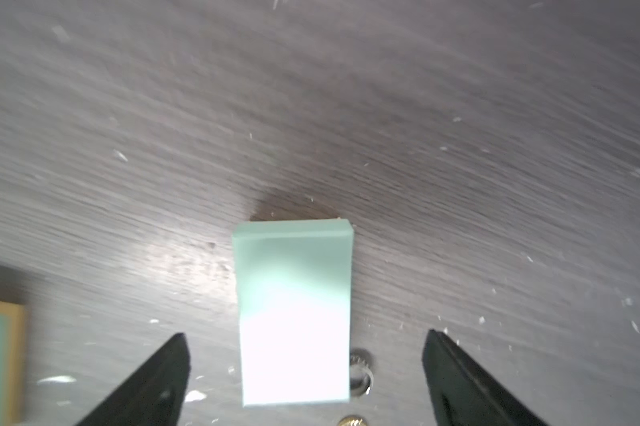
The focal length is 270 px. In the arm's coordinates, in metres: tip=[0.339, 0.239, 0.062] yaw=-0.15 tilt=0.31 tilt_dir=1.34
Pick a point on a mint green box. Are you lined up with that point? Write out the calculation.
Mint green box: at (293, 256)
Where the gripper would land: (315, 306)
Offset right in the picture ≈ -0.009 m
Offset up in the picture ≈ 0.022 m
Picture right, in the arm's axes = (cos(yaw), sin(yaw)) = (cos(-0.15), sin(-0.15)) = (0.989, -0.149)
Picture up, in the arm's axes = (-sin(yaw), cos(yaw)) = (0.149, 0.989)
Move = offset right · picture right + offset up · picture up = -0.009 · (0.989, -0.149) + 0.022 · (0.149, 0.989) = (-0.006, 0.023) m
New position = tip + move = (0.339, 0.239) + (-0.006, 0.023) = (0.333, 0.262) m
Distance to move = √((-0.006)² + 0.023²) = 0.024 m
Lined up (within 0.02 m)? 0.024 ≥ 0.02, so no
